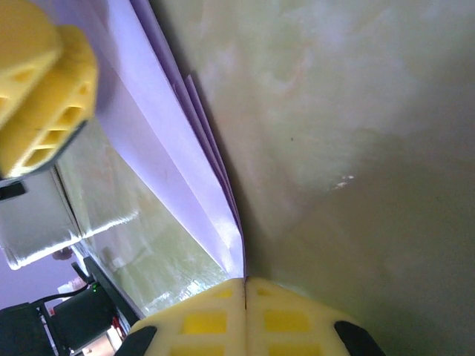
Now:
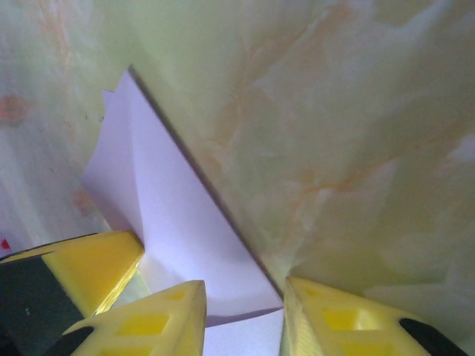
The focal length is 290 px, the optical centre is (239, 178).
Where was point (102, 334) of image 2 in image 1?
on the gripper
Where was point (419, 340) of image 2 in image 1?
on the gripper
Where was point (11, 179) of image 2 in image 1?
out of view
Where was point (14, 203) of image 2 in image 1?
out of view
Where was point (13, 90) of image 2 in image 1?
out of view
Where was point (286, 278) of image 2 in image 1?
moved
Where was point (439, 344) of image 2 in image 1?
on the gripper
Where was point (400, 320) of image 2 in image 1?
on the gripper
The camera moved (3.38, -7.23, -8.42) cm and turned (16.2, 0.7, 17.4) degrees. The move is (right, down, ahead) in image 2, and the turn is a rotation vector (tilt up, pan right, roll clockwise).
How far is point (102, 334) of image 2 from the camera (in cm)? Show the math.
In image 1: it moves with the camera, so can't triangulate
Estimated depth ≈ 6.1 cm
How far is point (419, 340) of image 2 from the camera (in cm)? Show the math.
In image 1: it moves with the camera, so can't triangulate
Estimated depth ≈ 5.6 cm
